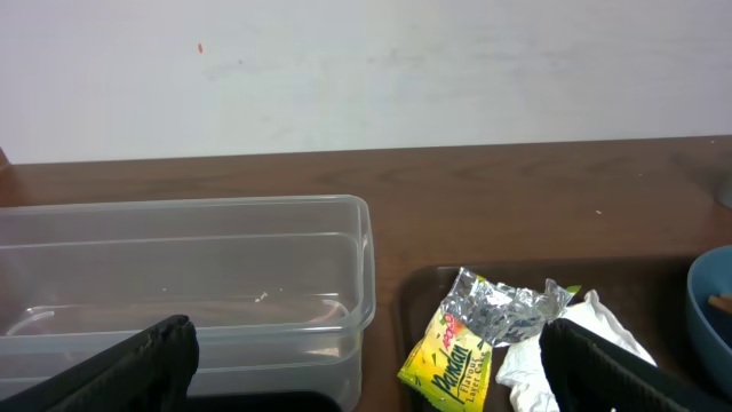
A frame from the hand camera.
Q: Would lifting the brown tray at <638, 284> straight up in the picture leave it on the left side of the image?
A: no
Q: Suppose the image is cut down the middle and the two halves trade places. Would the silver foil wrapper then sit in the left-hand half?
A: yes
